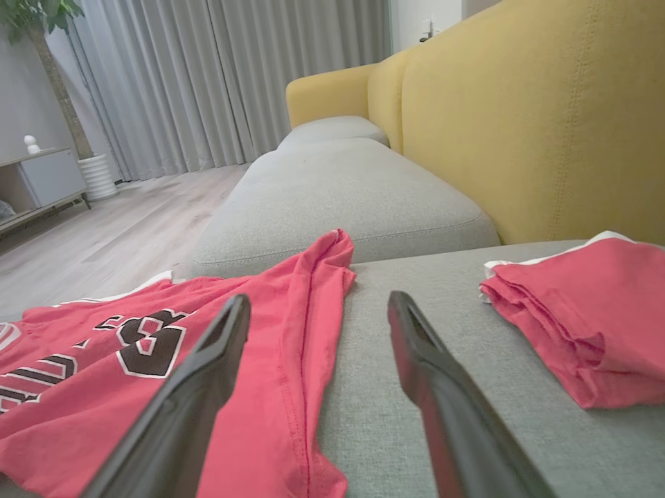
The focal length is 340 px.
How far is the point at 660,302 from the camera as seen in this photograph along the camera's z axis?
0.707 feet

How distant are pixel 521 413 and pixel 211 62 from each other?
3.83 m

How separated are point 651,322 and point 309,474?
0.685 feet

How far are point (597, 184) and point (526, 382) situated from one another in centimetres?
39.6

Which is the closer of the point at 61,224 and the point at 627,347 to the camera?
the point at 627,347

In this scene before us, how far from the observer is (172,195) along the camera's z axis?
8.943ft

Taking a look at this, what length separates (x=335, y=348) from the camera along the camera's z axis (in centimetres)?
24.1

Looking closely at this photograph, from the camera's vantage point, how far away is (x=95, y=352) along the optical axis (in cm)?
25.8

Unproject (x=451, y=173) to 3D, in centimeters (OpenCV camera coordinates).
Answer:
(29.5, -18.6, 88.4)

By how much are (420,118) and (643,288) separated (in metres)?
1.06

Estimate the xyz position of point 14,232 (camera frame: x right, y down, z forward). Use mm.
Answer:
(-2374, -130, 2374)

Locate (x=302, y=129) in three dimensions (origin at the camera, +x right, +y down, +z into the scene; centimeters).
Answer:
(-19.8, -76.8, 225.8)

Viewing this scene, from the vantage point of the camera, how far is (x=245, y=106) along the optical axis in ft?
11.30

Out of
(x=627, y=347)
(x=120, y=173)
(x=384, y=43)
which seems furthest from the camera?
(x=120, y=173)

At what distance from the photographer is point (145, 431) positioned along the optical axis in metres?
0.06

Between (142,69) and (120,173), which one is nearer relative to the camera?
(142,69)

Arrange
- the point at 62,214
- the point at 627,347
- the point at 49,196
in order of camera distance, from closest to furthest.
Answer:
the point at 627,347
the point at 49,196
the point at 62,214

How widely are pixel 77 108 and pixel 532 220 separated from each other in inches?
149.53

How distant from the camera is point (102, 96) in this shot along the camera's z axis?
11.057 feet

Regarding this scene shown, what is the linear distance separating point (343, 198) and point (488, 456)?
62.2 cm

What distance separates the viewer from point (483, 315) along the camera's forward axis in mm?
273

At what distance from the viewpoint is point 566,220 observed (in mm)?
510

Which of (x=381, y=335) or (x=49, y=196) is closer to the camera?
(x=381, y=335)
